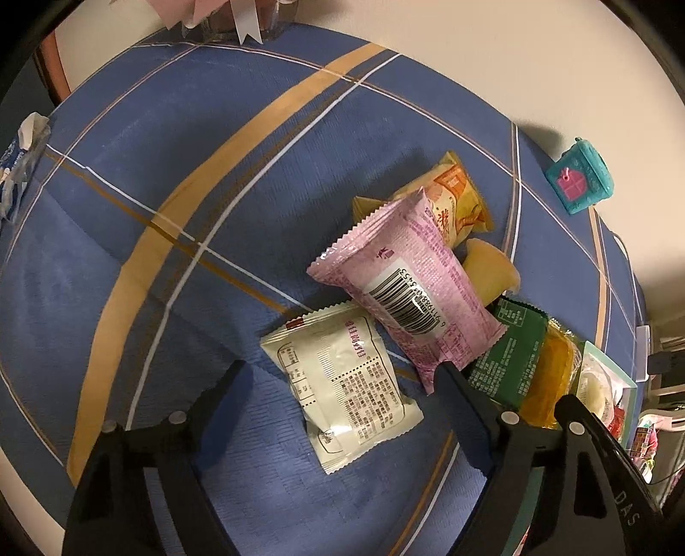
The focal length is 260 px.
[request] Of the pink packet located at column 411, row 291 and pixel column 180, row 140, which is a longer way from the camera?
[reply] Pixel column 180, row 140 is farther.
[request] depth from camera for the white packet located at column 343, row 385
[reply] The depth is 12.1cm.
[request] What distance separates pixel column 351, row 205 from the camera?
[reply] Around 16.6cm.
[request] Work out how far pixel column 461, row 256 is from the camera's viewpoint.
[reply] Roughly 17.4cm from the viewpoint.
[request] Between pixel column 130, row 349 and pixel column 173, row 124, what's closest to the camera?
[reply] Pixel column 130, row 349 is in front.
